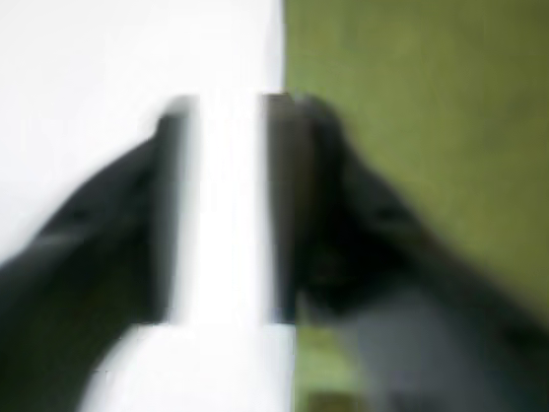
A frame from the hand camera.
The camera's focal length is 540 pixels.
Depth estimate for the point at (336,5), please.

Around 21.0 centimeters.

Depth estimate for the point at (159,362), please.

Around 19.9 centimeters.

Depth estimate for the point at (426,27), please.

Around 21.0 centimeters.

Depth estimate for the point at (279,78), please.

Around 20.8 centimeters.

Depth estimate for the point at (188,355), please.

Around 19.9 centimeters.

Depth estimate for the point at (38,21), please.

Around 21.3 centimeters.

